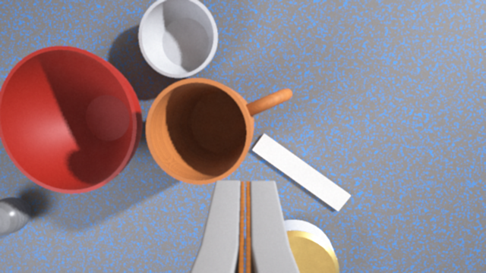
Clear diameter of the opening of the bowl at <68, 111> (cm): 12.2 cm
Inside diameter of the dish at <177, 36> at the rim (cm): 7.0 cm
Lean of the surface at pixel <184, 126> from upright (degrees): 3 degrees
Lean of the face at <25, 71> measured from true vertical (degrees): 9 degrees
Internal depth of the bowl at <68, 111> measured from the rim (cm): 6.6 cm
